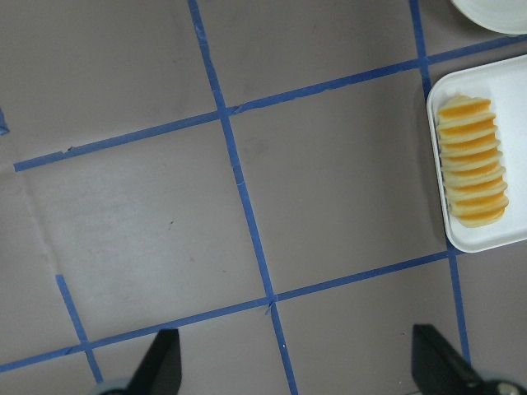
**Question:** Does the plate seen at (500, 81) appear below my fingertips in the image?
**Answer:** no

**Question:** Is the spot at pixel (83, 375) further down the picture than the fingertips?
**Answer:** yes

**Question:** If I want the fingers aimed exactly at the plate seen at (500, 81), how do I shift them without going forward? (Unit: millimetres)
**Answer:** right: 262mm, then up: 160mm

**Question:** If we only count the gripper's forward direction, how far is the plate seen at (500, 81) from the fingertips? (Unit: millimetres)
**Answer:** 306mm

